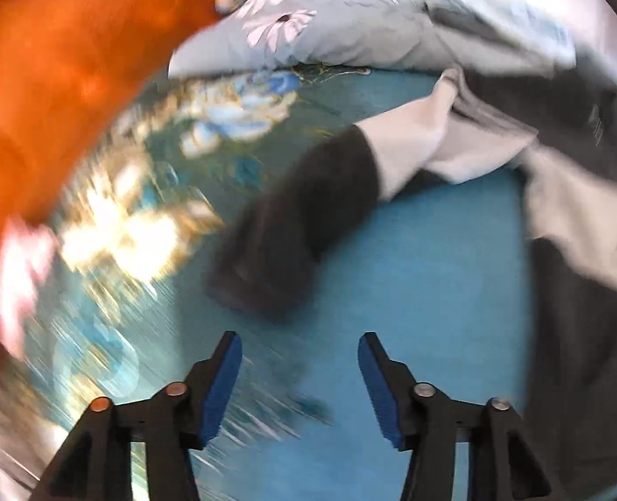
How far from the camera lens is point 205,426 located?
0.197ft

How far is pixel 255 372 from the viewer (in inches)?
6.52

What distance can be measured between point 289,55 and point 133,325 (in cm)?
40.7

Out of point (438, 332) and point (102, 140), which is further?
point (102, 140)

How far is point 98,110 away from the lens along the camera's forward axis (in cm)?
39.6

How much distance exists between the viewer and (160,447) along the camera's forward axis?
45mm

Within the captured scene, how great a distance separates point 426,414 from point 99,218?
1.382ft

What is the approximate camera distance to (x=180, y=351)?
185 mm

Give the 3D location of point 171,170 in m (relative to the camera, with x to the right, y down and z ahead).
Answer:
(-0.175, -0.105, 0.305)

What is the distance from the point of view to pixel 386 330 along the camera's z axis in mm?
166

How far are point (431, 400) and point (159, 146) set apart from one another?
42.6 cm

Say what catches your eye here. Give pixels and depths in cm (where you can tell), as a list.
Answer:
- pale blue flowered garment (337, 13)
- orange wooden headboard (50, 88)
- black cuff (293, 229): 16.2 cm

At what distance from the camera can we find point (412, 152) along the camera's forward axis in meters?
0.181

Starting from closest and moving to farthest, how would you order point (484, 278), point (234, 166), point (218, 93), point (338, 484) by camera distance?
point (338, 484) → point (484, 278) → point (234, 166) → point (218, 93)

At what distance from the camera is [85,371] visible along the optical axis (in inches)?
7.32

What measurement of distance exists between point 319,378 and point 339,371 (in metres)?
0.013

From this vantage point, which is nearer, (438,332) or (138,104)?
(438,332)

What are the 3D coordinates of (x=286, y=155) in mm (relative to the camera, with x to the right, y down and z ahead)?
(-23, -102, 275)
